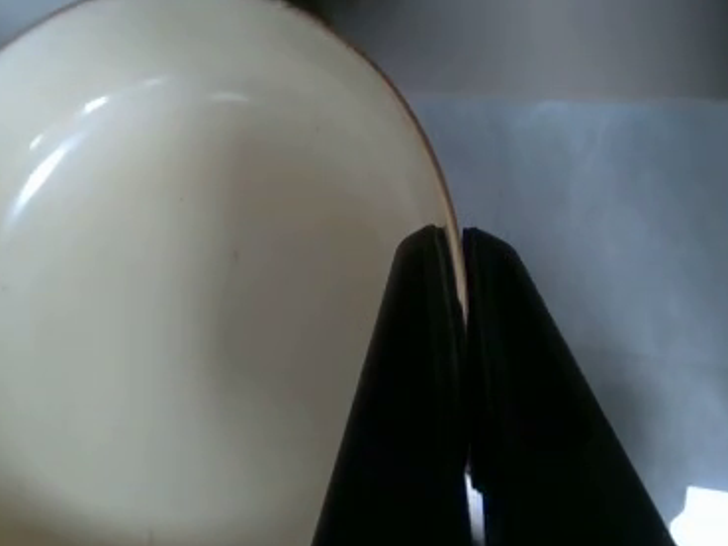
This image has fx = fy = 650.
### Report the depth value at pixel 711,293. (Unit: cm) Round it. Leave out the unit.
65

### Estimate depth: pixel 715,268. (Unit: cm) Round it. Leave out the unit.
65

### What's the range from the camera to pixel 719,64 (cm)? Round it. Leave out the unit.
52

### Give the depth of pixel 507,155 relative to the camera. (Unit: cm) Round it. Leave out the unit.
72

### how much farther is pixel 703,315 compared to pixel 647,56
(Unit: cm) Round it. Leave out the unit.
11

